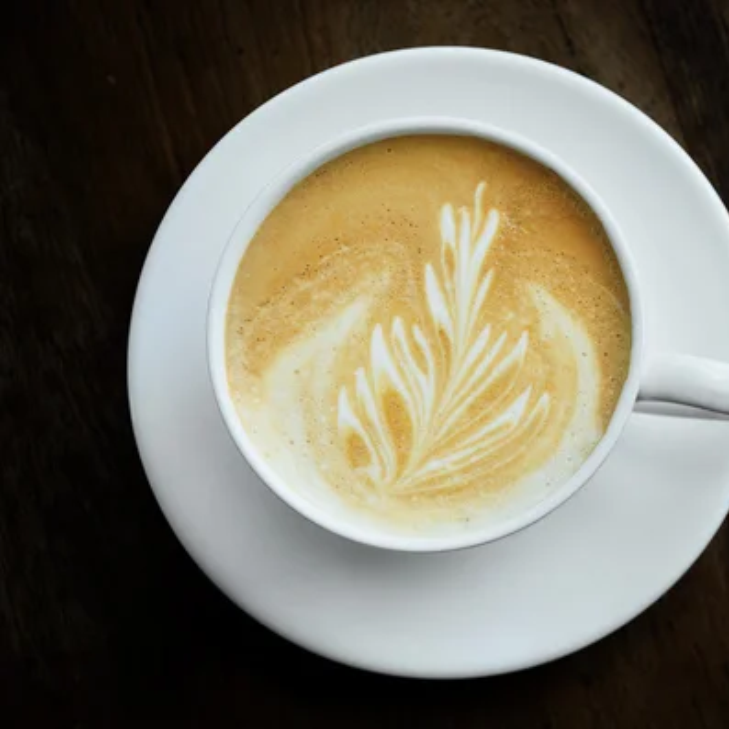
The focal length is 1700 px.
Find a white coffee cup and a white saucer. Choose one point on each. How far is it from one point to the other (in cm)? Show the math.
White coffee cup: at (638, 388), depth: about 37.3 cm
White saucer: at (537, 560), depth: about 40.8 cm
Difference across the image: about 4.8 cm
Depth difference = 40.8 - 37.3 = 3.5 cm
Straight-line distance = sqrt(difference across the image^2 + depth difference^2) = sqrt(4.8^2 + 3.5^2) = 5.9 cm
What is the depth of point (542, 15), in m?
0.458
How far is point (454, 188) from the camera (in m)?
0.385
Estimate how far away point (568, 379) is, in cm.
38.4
